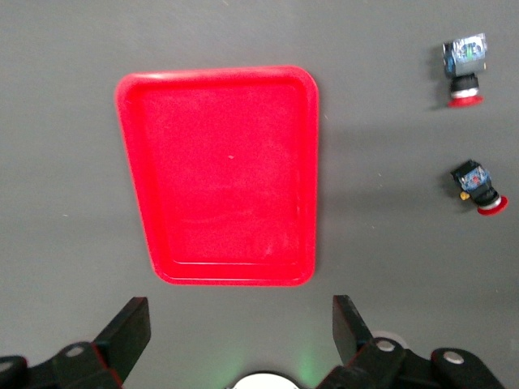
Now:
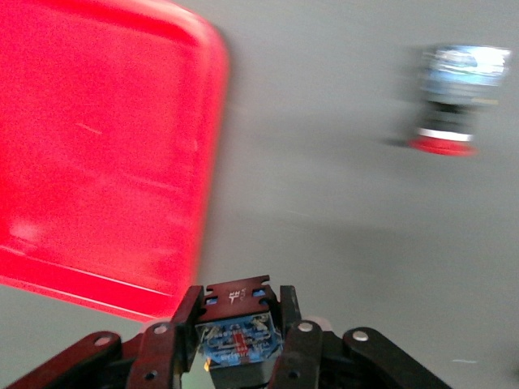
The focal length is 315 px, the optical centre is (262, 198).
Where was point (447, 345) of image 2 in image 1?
[504, 247]
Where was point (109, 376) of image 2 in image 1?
on the gripper
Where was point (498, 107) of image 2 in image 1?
[485, 72]
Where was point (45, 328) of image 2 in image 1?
[198, 320]
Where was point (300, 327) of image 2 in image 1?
on the gripper
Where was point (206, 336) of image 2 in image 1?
moved
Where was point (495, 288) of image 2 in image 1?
out of view
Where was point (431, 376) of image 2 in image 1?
on the gripper
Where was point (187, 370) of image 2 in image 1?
on the gripper
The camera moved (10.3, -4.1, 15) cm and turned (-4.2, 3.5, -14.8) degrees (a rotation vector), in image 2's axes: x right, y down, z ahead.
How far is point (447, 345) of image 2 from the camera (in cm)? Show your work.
Match in image 1: (504, 247)
Lens distortion: small
Without the rotation = (504, 247) rotated by (4.2, -3.5, 14.8) degrees = (455, 277)
Shift in y = 277 − 345 = -68 px
Pixels from centre = 277 − 198 = 79 px
Depth = (focal length × move down − pixels from centre × move ahead) ÷ shift = (315 × (-4.1) − 79 × 15) ÷ (-68) = (-1291.5 − 1185) ÷ (-68) = -2476.5 ÷ (-68) = 36.4 cm
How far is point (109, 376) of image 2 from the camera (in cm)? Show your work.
Match in image 1: it moves with the camera, so can't triangulate
Depth by eye ≈ 10.4 cm
